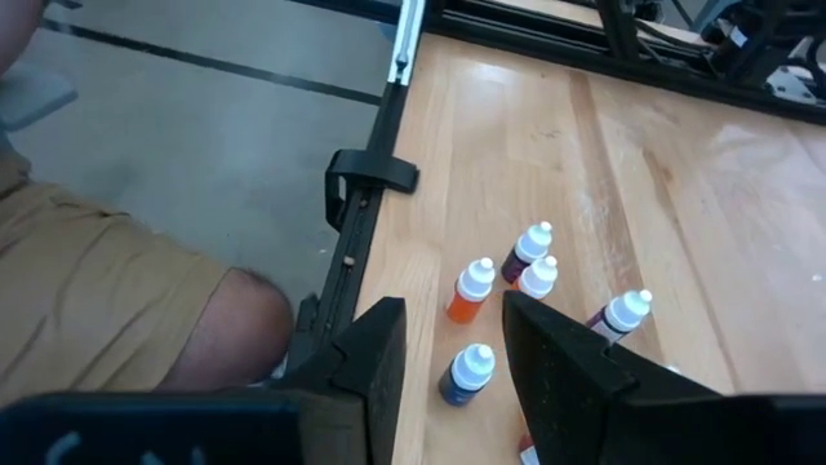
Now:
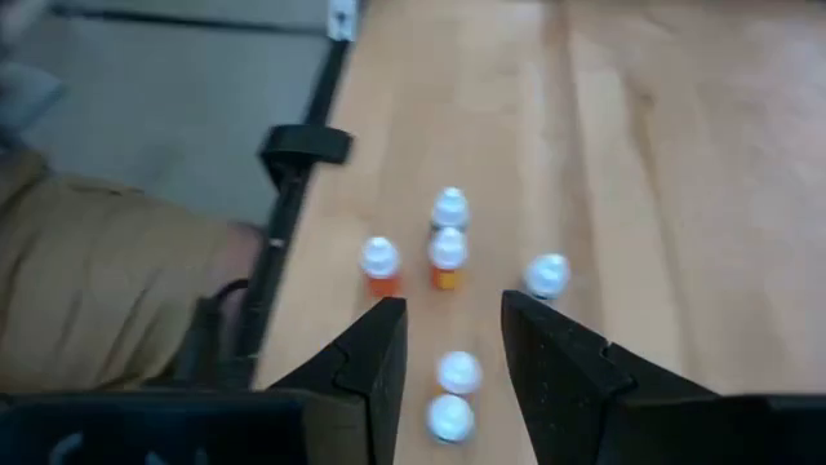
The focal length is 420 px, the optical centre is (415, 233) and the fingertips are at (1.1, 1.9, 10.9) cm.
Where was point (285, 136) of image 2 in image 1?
[354, 159]
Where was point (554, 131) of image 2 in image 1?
[594, 189]
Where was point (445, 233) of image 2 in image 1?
[544, 262]
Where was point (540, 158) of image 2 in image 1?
[586, 210]
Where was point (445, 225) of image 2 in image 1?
[532, 257]
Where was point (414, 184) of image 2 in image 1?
[480, 221]
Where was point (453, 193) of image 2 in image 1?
[546, 227]
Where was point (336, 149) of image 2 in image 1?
[405, 179]
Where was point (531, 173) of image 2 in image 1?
[581, 222]
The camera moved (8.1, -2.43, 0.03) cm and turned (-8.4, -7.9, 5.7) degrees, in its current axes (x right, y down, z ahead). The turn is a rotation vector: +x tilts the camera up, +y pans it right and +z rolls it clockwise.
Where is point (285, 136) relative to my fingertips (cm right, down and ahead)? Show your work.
Same point in image 1: (354, 159)
Lens distortion: small
With the camera's turn undone = (354, 159) rotated by (8.4, 7.9, -5.7) degrees = (401, 98)
Parallax in x = 401 − 285 = 116 px
Pixels from centre = 401 − 415 = -14 px
Depth = (focal length × move right − pixels from centre × move ahead) / parallax = (420 × 8.1 − (-14) × 0.03) / 116 = (3402 − (-0.42)) / 116 = 3402.42 / 116 = 29.3 cm
Right of the camera = (x − centre x) × depth / focal length = (285 − 415) × 29.3 / 420 = -9.1 cm
Down from the camera = (y − centre y) × depth / focal length = (136 − 233) × 29.3 / 420 = -6.8 cm
From the fingertips = (right, down, depth) − fingertips = (-9.1, -6.8, 29.3) − (1.1, 1.9, 10.9) = (-10.2, -8.7, 18.4) cm
Between the fingers? no
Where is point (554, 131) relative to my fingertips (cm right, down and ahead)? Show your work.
Same point in image 1: (594, 189)
Lens distortion: small
With the camera's turn undone = (594, 189) rotated by (8.4, 7.9, -5.7) degrees = (665, 97)
Parallax in x = 665 − 554 = 111 px
Pixels from centre = 665 − 415 = 250 px
Depth = (focal length × move right − pixels from centre × move ahead) / parallax = (420 × 8.1 − 250 × 0.03) / 111 = (3402 − 7.5) / 111 = 3394.5 / 111 = 30.6 cm
Right of the camera = (x − centre x) × depth / focal length = (554 − 415) × 30.6 / 420 = 10.1 cm
Down from the camera = (y − centre y) × depth / focal length = (131 − 233) × 30.6 / 420 = -7.4 cm
From the fingertips = (right, down, depth) − fingertips = (10.1, -7.4, 30.6) − (1.1, 1.9, 10.9) = (9.0, -9.3, 19.7) cm
Between the fingers? no
